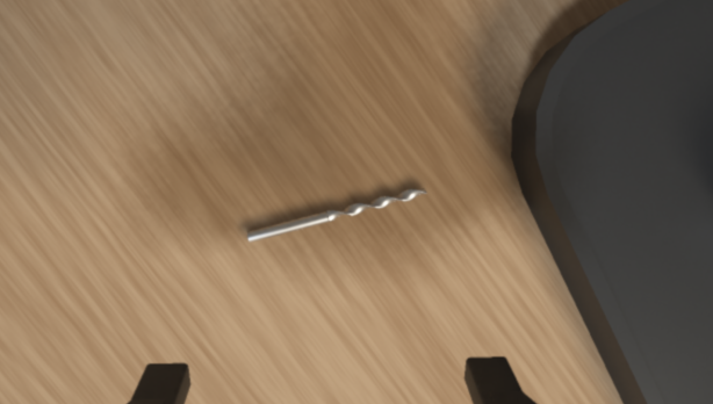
If I'm looking through this camera, how far away is point (413, 196), in millimetres? Roughly is fine.
The distance between the lens and point (413, 196) is 185mm.
How far away does point (0, 350) sit from the point where this was shot, in millimetres? Roughly is fine.
The image puts point (0, 350) at a depth of 174mm.
Report the depth value at point (592, 157). Give it in millimetres. Roughly is fine.
The depth of point (592, 157) is 190mm.
Let me know the depth of point (136, 166). Give it in millimetres. Roughly is fine.
In camera coordinates, point (136, 166) has a depth of 177mm.
